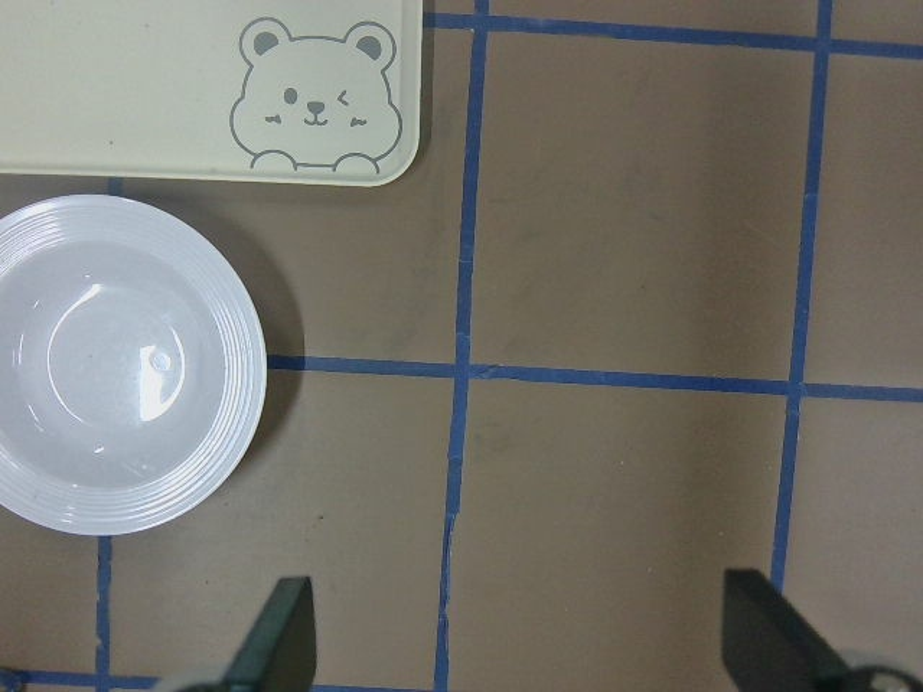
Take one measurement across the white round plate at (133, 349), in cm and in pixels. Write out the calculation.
Physical size ≈ 22.1 cm
Opposite edges: (133, 202), (133, 531)
Size in the image = 531 − 202 = 329 px
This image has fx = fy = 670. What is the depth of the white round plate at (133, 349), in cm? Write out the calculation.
Distance = focal length × physical size / size in the image = 670 × 22.1 / 329 = 45.0 cm
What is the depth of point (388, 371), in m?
0.471
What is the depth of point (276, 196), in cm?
46.0
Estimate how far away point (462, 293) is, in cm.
46.8
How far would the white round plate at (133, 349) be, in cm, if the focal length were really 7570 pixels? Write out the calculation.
Distance = focal length × physical size / size in the image = 7570 × 22.1 / 329 = 508.5 cm
